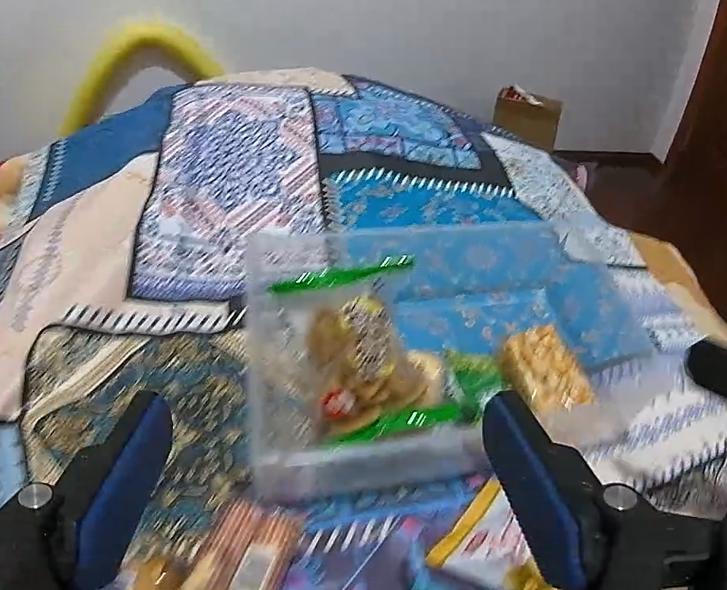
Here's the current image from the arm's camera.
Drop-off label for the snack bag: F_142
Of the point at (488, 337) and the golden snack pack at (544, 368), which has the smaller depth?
golden snack pack at (544, 368)

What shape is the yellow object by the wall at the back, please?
It is curved like an arch.

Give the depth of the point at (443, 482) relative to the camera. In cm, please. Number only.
28

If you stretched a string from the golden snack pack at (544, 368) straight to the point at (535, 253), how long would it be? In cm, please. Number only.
15

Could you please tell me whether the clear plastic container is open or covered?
Open at the top

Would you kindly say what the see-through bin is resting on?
The see-through bin is resting on a patchwork-patterned cloth.

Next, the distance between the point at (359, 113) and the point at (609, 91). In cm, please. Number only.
162

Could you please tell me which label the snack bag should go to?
F_142

